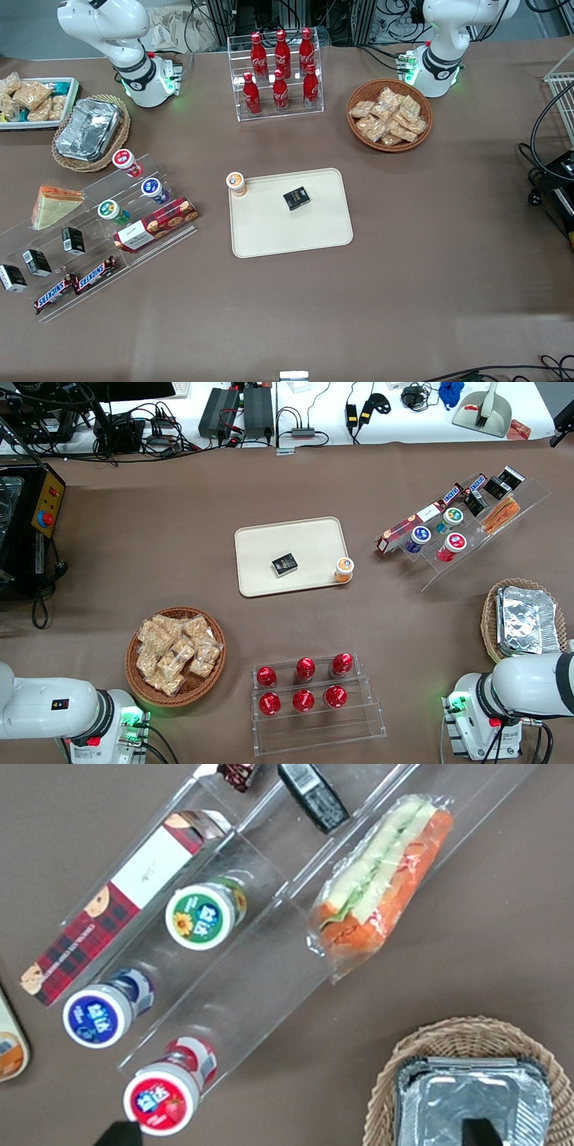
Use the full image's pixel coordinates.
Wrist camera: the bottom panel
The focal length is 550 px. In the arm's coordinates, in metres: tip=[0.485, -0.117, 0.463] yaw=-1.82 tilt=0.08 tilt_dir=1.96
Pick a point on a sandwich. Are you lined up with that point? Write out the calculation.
Sandwich: at (383, 889)
Spot straight below the gripper: (352, 954)
Error right in the image ≈ 0.022 m
Error up in the image ≈ 0.045 m
Image right, in the arm's axes = (cos(yaw), sin(yaw)) = (cos(-1.82), sin(-1.82)) = (-0.247, -0.969)
Image up, in the arm's axes = (-sin(yaw), cos(yaw)) = (0.969, -0.247)
Move = error right · image right + error up · image up = 0.022 · (-0.247, -0.969) + 0.045 · (0.969, -0.247) = (0.038, -0.032) m
Target = tip + move = (0.485, -0.117) + (0.038, -0.032) = (0.523, -0.149) m
Length of the move = √(0.038² + (-0.032)²) = 0.050 m
Lined up (within 0.02 m)? 0.050 ≥ 0.02, so no
